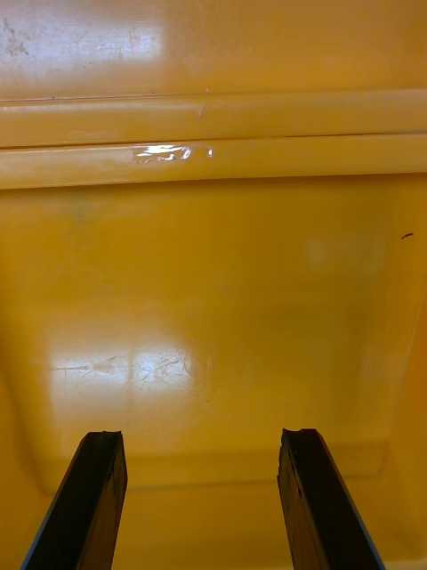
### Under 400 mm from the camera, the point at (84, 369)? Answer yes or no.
Yes

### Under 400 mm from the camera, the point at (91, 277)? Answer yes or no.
Yes

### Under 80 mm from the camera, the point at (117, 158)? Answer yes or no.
No

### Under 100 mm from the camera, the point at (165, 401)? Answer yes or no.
No

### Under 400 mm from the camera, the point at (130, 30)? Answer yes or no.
Yes

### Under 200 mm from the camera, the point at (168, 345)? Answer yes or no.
No

